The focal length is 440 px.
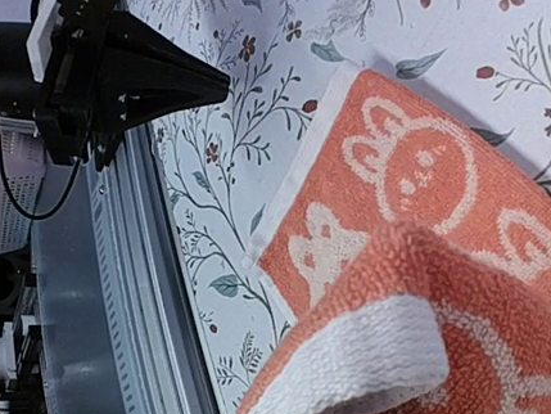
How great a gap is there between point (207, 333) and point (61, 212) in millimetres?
469

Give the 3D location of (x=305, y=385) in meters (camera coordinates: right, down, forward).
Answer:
(0.006, 0.032, 0.074)

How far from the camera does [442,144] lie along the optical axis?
161 millimetres

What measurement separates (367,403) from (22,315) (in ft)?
3.06

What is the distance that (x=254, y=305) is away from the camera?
0.25 meters

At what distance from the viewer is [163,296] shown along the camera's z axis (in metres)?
0.34

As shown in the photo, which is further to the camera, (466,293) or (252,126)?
(252,126)

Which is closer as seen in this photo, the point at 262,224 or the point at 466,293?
the point at 466,293

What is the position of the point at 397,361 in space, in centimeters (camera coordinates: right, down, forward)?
(2.2, 2.7, 7.1)

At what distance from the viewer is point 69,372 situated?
55.3 cm

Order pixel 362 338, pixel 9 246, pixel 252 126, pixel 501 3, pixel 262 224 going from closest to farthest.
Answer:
pixel 362 338 < pixel 501 3 < pixel 262 224 < pixel 252 126 < pixel 9 246

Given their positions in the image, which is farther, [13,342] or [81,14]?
[13,342]

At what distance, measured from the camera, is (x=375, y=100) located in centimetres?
18.4

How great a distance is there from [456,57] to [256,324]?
17.9 centimetres

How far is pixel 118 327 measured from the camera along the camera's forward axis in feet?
1.34

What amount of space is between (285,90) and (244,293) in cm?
12.4

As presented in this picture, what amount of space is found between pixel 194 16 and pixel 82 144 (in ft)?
0.62

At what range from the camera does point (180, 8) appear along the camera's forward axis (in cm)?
37.7

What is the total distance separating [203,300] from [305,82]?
16.0 cm

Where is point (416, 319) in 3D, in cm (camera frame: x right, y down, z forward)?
(2.6, 2.0, 7.4)

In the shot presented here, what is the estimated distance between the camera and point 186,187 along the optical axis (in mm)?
328

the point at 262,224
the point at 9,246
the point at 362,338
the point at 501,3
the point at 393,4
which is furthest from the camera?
the point at 9,246

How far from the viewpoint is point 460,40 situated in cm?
16.8
